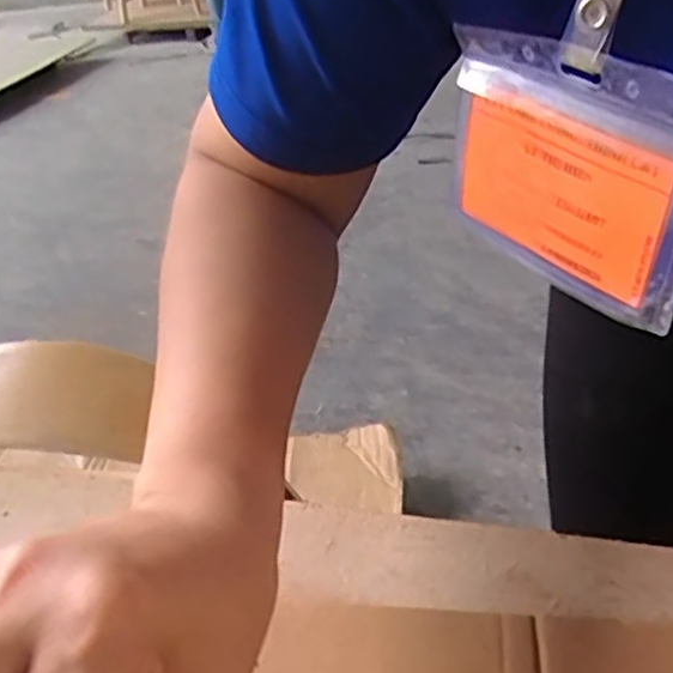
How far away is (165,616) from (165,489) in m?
0.074

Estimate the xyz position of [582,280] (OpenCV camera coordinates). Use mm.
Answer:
(88, -20, 270)

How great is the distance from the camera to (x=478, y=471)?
1.505 metres

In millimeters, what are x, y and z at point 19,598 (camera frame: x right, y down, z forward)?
(-82, 68, 194)

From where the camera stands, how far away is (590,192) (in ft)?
0.815

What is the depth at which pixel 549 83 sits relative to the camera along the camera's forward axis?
0.809 feet

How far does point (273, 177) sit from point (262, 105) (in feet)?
0.170

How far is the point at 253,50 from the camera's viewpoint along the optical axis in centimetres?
33.5

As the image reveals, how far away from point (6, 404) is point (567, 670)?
965 mm

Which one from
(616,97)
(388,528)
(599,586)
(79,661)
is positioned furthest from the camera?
(388,528)

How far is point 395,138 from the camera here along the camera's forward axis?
38.0cm

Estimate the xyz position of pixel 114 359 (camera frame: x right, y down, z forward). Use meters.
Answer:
(-0.340, 0.036, 1.164)

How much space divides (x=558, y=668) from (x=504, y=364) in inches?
64.49

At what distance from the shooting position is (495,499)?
142.8cm

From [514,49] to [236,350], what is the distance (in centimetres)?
15.6

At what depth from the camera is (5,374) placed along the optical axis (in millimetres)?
1129

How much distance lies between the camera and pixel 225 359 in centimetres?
31.2

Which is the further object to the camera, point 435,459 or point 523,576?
point 435,459

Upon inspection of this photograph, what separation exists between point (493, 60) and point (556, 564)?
0.255 metres

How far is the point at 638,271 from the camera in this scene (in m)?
0.246

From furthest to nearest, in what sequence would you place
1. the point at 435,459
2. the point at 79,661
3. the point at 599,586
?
the point at 435,459
the point at 599,586
the point at 79,661

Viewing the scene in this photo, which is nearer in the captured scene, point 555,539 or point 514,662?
point 514,662
